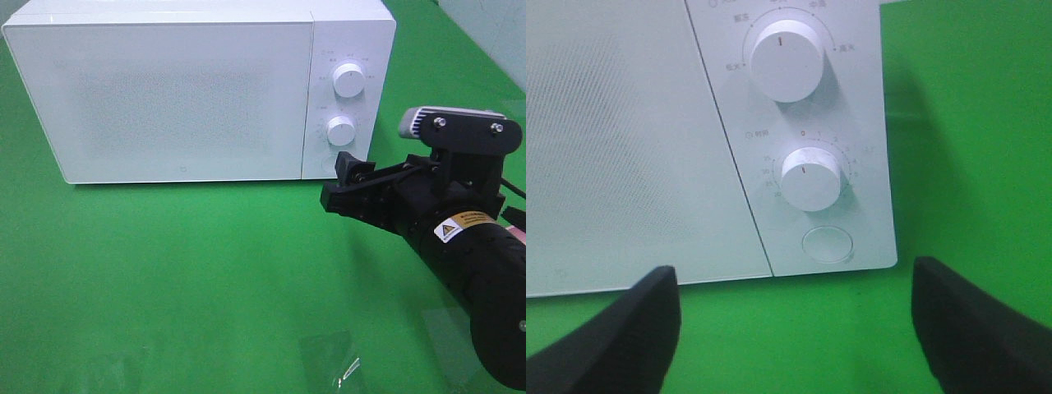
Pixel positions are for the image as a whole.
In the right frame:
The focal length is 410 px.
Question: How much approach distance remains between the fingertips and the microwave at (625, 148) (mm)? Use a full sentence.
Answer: Along the gripper's pointing direction, the microwave at (625, 148) lies ahead of the fingertips by 141mm.

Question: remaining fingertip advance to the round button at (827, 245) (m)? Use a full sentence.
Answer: Projected onto the approach axis, the distance from the fingertips to the round button at (827, 245) comes to 0.152m.

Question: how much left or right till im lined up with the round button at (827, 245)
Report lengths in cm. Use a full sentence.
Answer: The lateral move that lines the hand up with the round button at (827, 245) is 3.0cm right.

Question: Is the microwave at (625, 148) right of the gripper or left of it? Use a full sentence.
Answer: In the photo, the microwave at (625, 148) is found to the left of the gripper.

